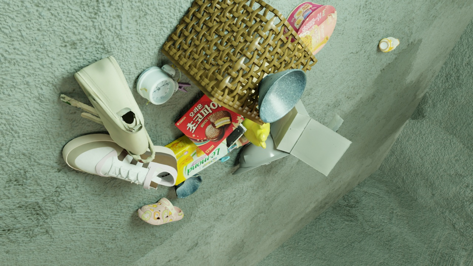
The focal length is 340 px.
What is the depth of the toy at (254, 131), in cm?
117.1
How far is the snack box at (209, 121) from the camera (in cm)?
99.1
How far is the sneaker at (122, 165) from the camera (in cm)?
85.8
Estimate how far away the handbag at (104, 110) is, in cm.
73.2
